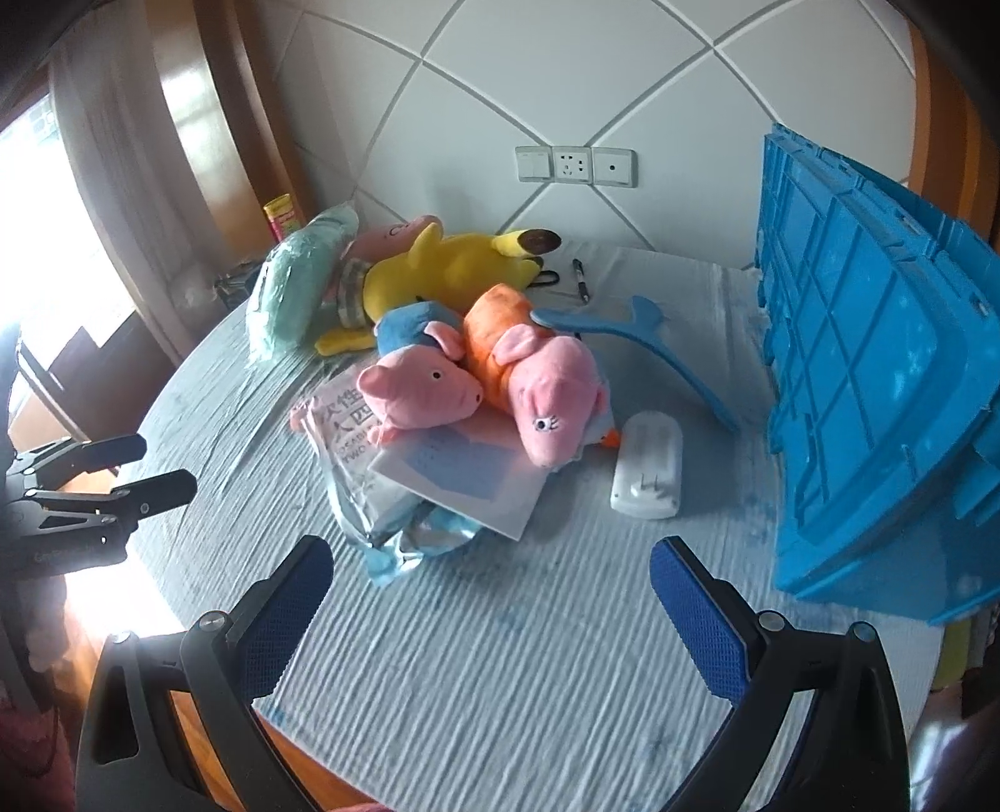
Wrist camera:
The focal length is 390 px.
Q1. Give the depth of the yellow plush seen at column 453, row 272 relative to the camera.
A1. approx. 46.4 cm

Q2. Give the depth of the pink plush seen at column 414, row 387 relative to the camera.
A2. approx. 35.7 cm

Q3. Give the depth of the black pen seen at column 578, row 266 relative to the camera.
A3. approx. 61.4 cm

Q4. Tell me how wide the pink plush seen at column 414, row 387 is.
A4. approx. 10.5 cm

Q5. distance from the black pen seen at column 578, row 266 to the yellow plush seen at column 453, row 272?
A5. approx. 26.2 cm

